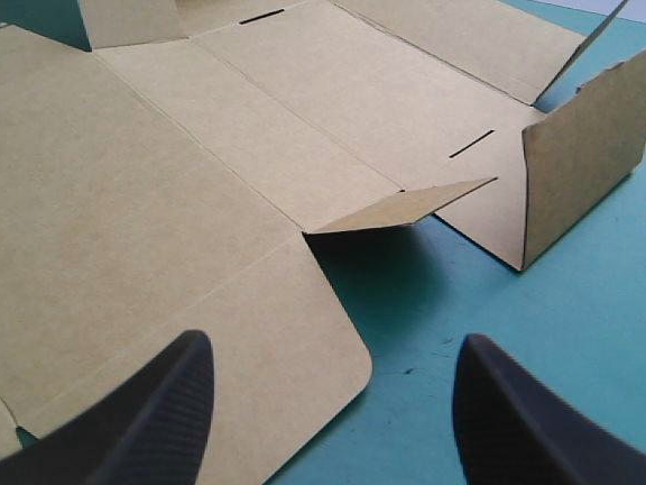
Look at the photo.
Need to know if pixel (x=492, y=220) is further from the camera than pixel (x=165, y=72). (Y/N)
N
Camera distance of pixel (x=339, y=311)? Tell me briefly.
Its depth is about 33.0 cm.
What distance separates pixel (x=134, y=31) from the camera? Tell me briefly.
Close to 51.8 cm.
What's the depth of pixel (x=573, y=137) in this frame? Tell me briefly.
Pixel (x=573, y=137) sits about 35.3 cm away.
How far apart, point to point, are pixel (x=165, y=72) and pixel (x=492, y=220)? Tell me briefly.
It comes to 30.8 cm.
